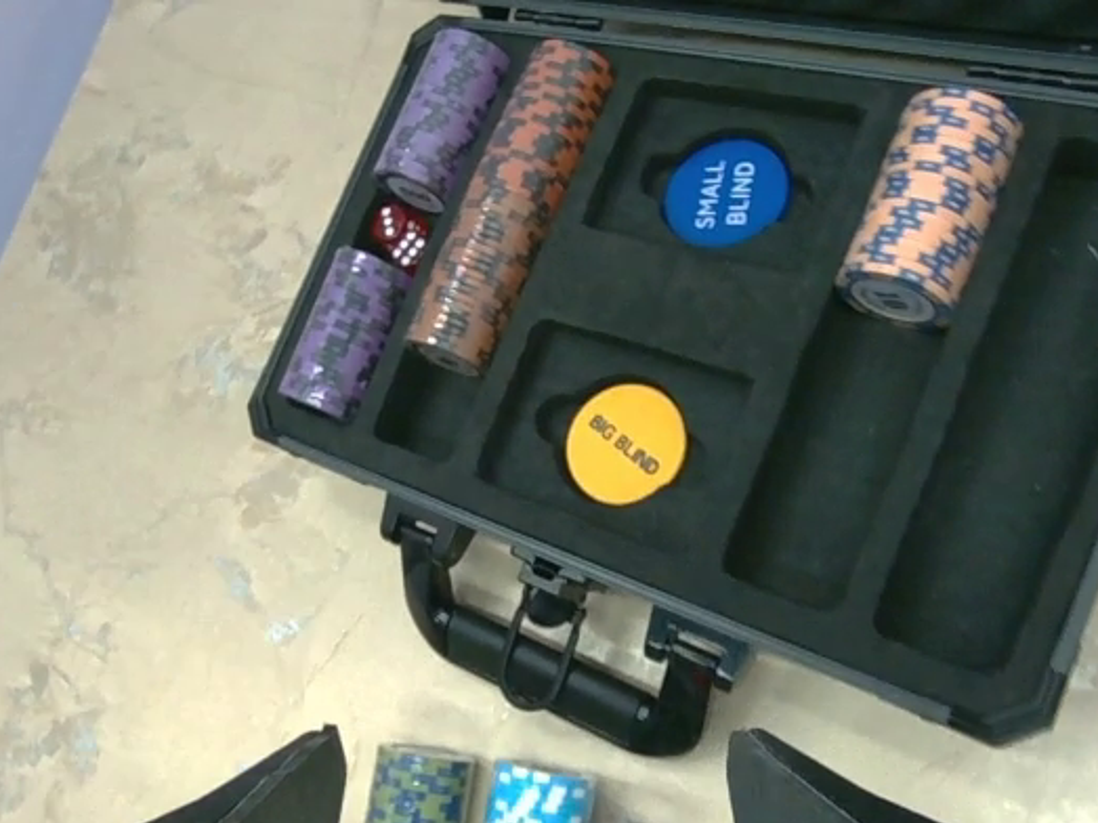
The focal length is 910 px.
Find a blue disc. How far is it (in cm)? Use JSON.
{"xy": [727, 194], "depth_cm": 35.5}
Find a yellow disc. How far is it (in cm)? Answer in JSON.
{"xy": [628, 431], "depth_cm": 34.9}
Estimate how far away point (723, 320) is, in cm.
32.5
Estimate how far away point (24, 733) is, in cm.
49.0
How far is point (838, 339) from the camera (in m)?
0.32
